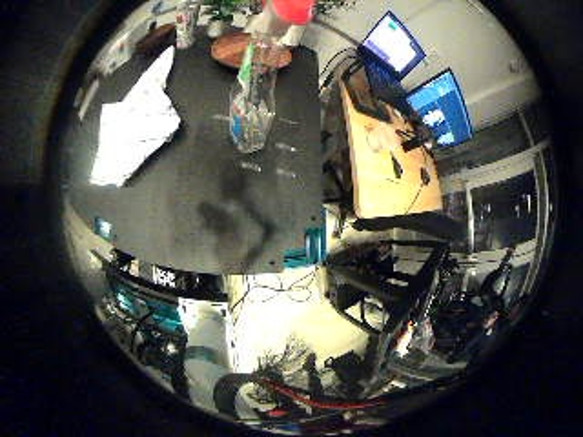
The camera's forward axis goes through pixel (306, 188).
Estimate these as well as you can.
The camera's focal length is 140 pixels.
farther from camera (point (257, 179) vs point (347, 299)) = point (347, 299)
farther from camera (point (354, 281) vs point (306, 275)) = point (306, 275)
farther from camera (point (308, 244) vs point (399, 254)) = point (399, 254)
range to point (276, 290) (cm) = 97
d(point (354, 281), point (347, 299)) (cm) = 50
